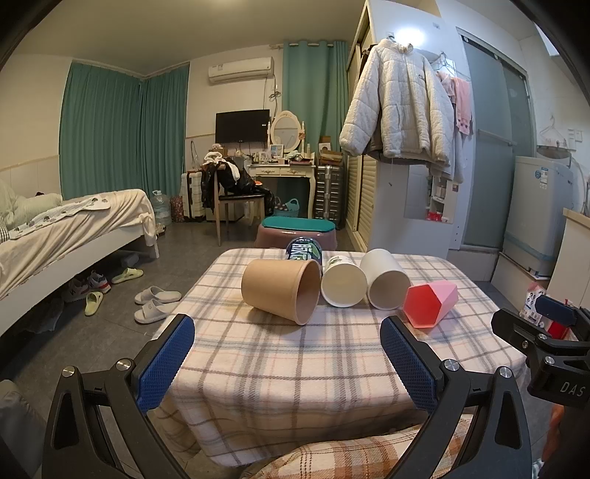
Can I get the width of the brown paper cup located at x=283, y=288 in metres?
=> 0.074 m
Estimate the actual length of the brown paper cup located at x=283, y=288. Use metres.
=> 0.116 m
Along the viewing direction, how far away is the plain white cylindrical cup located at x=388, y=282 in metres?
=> 0.311 m
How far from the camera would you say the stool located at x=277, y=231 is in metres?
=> 0.883 m
